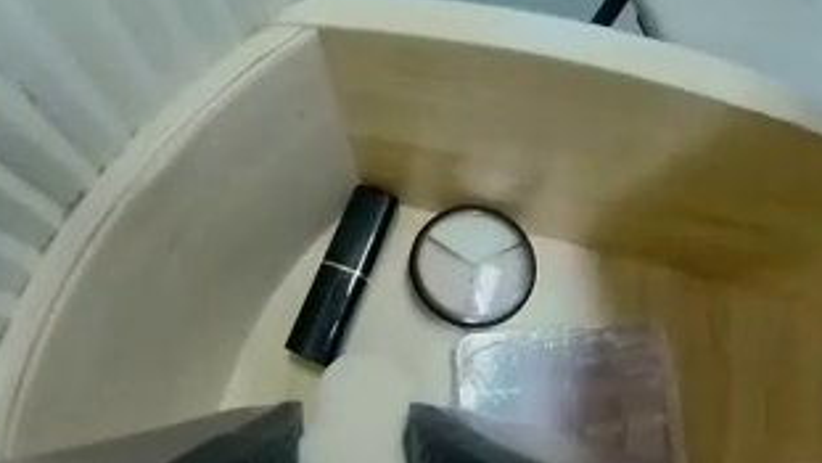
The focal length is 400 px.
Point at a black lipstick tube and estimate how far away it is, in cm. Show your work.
Location: (336, 289)
Opposite edges: (307, 357), (379, 190)
Apparent size = √((379 - 307)² + (357 - 190)²) = 182 px
Physical size ≈ 7.2 cm
Distance = focal length · physical size / apparent size = 400 · 7.2 / 182 = 15.8 cm
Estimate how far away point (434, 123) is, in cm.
11.8
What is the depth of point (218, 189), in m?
0.11
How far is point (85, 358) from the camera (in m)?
0.08
